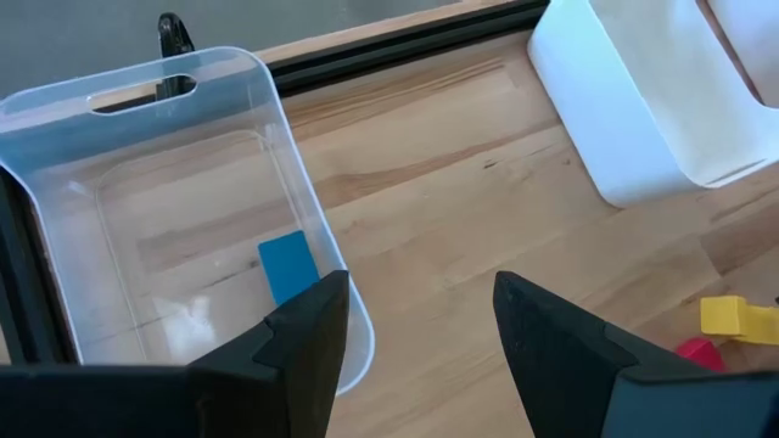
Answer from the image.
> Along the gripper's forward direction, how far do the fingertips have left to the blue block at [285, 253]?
5.0 in
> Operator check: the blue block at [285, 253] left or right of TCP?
left
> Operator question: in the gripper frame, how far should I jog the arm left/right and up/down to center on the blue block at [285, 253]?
3.0 in to the left, 1.8 in down
